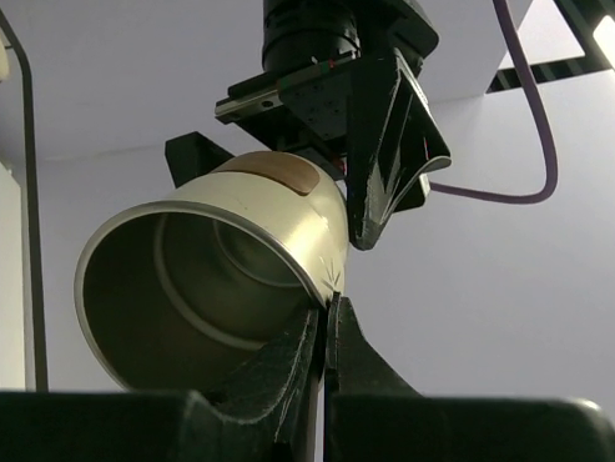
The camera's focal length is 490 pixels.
Estimate how far from the lens point [433, 114] is. No need to be exact. 990 mm.
Is it the case that point [590, 45] is closer to the camera than point [564, 142]? Nope.
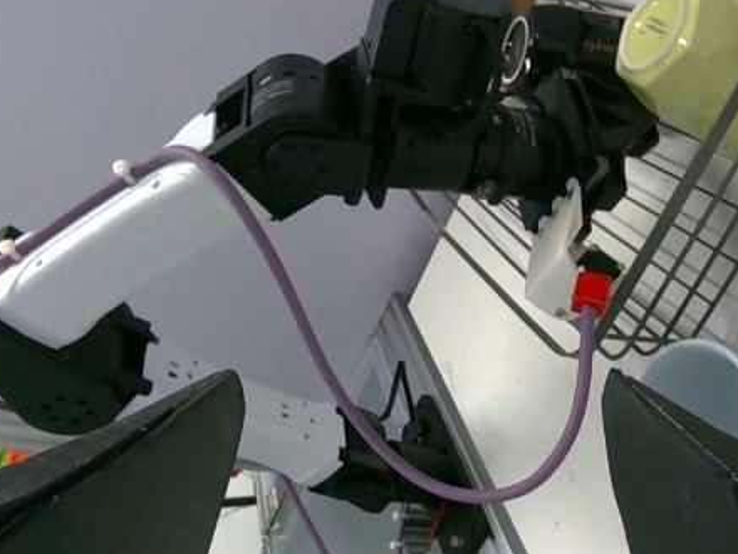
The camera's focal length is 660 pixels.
Estimate how far from the lens point [665, 527] is. No need to be exact. 100 mm.
Is it the case that point [133, 271] is closer to the camera than point [247, 304]? Yep.
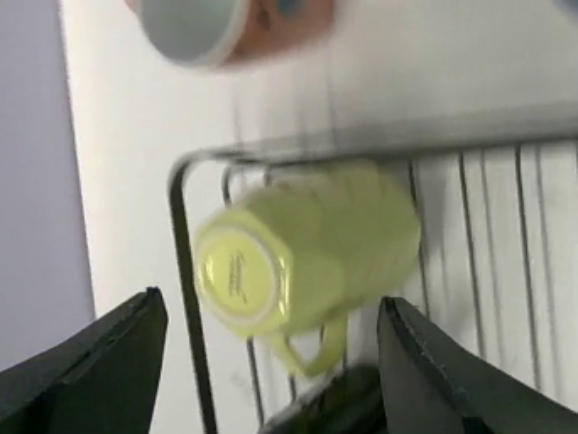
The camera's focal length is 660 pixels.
Estimate how far from the lens point [512, 249] is. No need to be exact. 363 mm.
Is it the case that point [414, 409] is closer to the camera than point [440, 63]? Yep.
